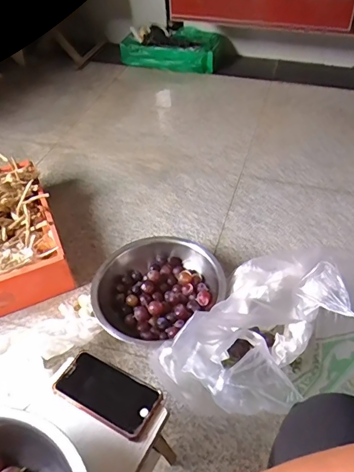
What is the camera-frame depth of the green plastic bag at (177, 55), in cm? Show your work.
Edges: (119, 44), (221, 51)
Real size across the view ≈ 42.7 cm
Size in pixels = √((221 − 119)² + (51 − 44)²) = 102 px
Focal length ≈ 410 px
Distance from the camera = focal length × real size / size in pixels = 410 × 42.7 / 102 = 171.6 cm
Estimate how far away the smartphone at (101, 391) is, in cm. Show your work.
Edges: (66, 368), (149, 419)
Real size across the view ≈ 13.0 cm
Size in pixels = √((149 − 66)² + (419 − 368)²) = 97 px
Distance from the camera = focal length × real size / size in pixels = 410 × 13.0 / 97 = 54.9 cm
